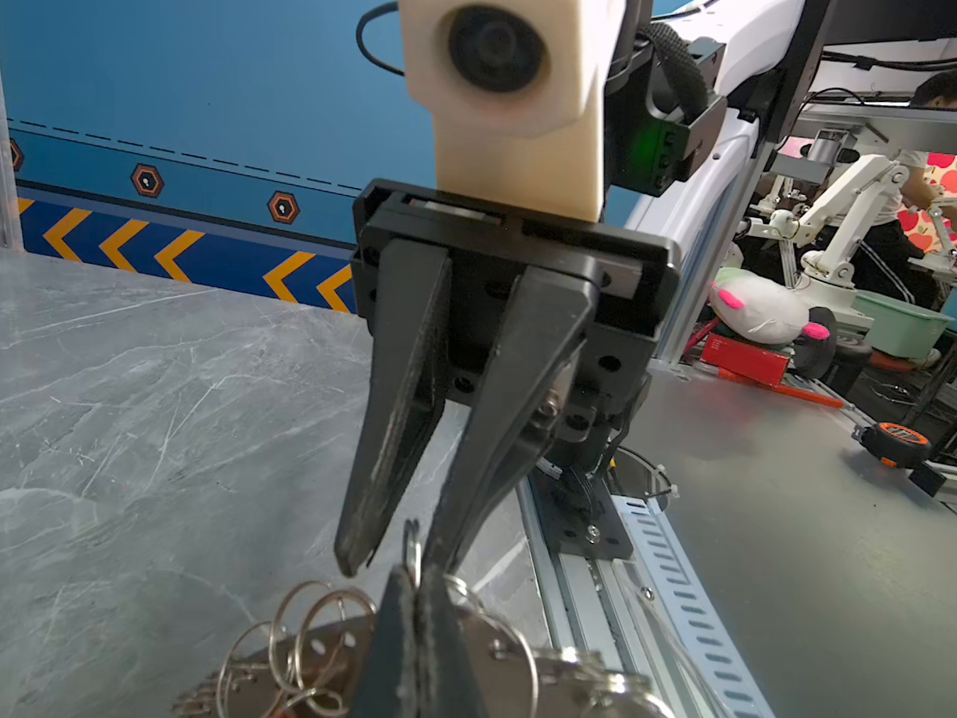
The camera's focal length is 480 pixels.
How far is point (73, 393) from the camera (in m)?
0.422
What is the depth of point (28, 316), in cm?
51.3
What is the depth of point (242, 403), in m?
0.453
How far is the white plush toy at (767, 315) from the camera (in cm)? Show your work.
Physical size ≈ 8.4 cm
Edges: (757, 342), (780, 285)
Size in the image = √((780 − 757)² + (342 − 285)²) = 61 px
Depth = focal length × physical size ÷ size in the image = 480 × 8.4 ÷ 61 = 66.1 cm
